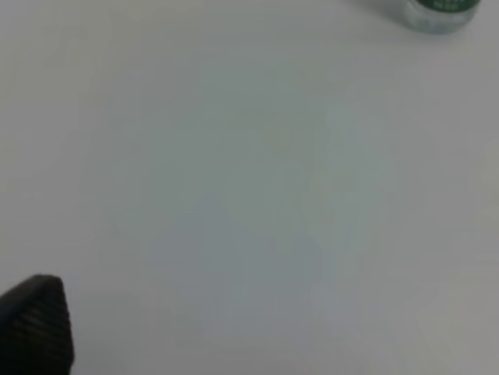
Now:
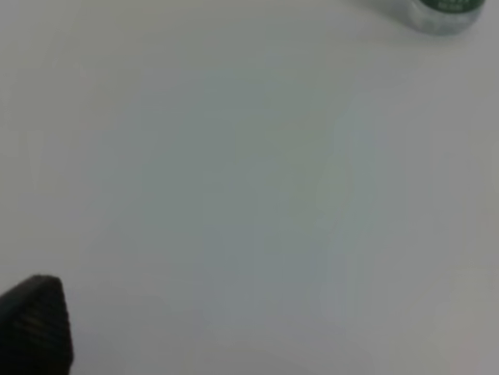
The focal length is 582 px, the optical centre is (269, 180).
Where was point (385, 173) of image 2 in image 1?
[382, 171]
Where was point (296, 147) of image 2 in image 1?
[293, 147]
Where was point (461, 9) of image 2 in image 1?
[457, 8]
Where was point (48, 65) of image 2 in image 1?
[45, 66]
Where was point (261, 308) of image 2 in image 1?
[260, 307]
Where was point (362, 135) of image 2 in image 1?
[359, 134]
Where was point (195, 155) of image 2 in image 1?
[192, 156]
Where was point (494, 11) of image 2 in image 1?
[490, 9]
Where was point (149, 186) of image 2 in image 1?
[147, 187]
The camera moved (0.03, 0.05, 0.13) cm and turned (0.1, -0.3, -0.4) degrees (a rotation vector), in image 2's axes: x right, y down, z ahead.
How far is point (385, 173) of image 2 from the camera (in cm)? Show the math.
Same point in image 1: (382, 171)
Lens distortion: small
Corrected for the turn = (382, 171) rotated by (-0.1, 0.3, 0.4) degrees = (385, 173)
Shift in x = 385 - 385 = 0 px, too small to triangulate
Estimated depth: about 40.1 cm
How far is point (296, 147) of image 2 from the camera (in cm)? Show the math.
Same point in image 1: (293, 147)
Lens distortion: small
Corrected for the turn = (293, 147) rotated by (-0.1, 0.3, 0.4) degrees = (296, 148)
Shift in y = 148 - 147 = 1 px, too small to triangulate
Estimated depth: about 41.2 cm
